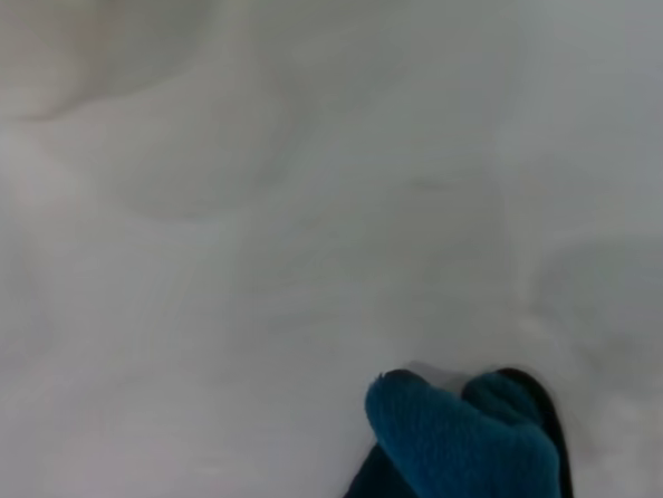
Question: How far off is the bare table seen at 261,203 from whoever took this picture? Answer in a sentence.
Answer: The distance from the camera to the bare table seen at 261,203 is 22.0 cm.

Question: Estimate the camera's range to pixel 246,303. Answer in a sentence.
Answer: The distance from the camera to pixel 246,303 is 21.9 cm.

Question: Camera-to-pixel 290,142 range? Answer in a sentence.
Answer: Pixel 290,142 is at a depth of 22.1 cm.

